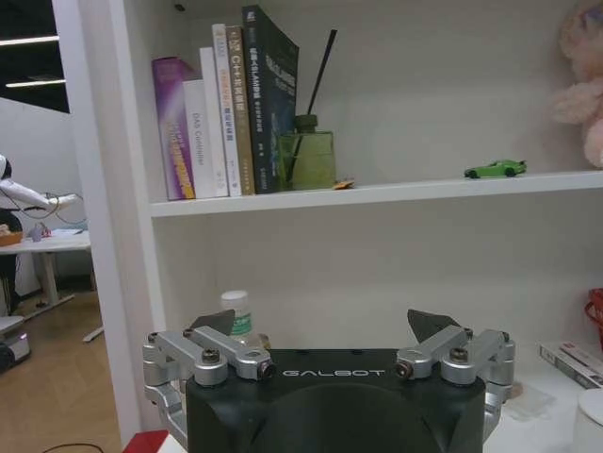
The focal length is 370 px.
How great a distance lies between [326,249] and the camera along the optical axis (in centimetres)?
73.8

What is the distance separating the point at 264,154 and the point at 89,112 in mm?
432

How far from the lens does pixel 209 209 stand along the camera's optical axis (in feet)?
1.626

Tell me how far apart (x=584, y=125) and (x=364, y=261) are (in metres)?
0.434

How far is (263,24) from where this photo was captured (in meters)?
0.519

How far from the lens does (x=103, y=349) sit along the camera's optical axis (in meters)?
2.608

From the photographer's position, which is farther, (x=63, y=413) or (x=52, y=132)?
(x=52, y=132)

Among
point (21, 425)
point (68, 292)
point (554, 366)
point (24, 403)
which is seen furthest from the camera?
point (68, 292)

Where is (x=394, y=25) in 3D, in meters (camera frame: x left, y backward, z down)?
(-0.165, -0.665, -0.373)

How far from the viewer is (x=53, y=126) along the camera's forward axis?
410.4cm

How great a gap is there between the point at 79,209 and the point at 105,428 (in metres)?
2.556

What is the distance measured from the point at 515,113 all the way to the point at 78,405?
2360mm

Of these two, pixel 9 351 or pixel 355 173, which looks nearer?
pixel 355 173

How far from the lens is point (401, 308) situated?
0.744 m

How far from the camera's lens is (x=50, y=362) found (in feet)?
8.134

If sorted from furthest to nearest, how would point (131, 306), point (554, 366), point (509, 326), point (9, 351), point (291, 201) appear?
point (9, 351) → point (131, 306) → point (509, 326) → point (554, 366) → point (291, 201)

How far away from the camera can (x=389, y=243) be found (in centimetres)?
72.8

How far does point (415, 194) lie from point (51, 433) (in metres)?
2.127

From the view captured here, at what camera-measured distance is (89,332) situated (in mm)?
2938

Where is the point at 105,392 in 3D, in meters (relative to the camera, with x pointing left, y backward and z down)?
(1.113, -2.080, 0.905)

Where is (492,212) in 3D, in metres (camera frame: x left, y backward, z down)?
(-0.362, -0.704, -0.036)

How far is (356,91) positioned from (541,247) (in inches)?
18.24

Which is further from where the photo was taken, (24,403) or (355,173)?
(24,403)
